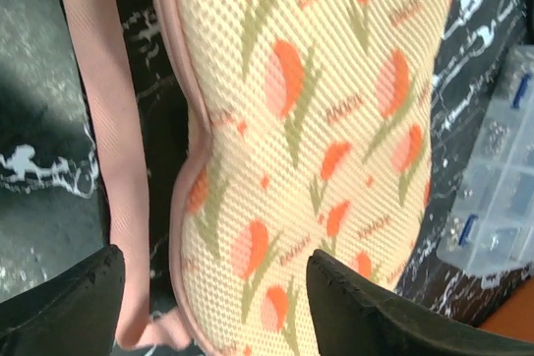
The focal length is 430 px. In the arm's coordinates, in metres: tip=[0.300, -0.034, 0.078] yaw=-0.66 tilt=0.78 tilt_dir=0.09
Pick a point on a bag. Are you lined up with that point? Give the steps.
Bag: at (302, 44)
Spot straight below the gripper: (138, 207)
Offset right in the picture ≈ 0.051 m
Offset up in the picture ≈ 0.070 m
Picture right, in the arm's axes = (cos(yaw), sin(yaw)) = (cos(-0.66), sin(-0.66)) = (0.790, -0.613)
Picture up, in the arm's axes = (-sin(yaw), cos(yaw)) = (0.613, 0.790)
Move = offset right × picture right + offset up × picture up = 0.051 × (0.790, -0.613) + 0.070 × (0.613, 0.790) = (0.083, 0.024) m
New position = tip + move = (0.300, -0.034) + (0.083, 0.024) = (0.383, -0.010) m
Distance to move = √(0.083² + 0.024²) = 0.086 m
Lined up (within 0.02 m)? 0.086 ≥ 0.02, so no
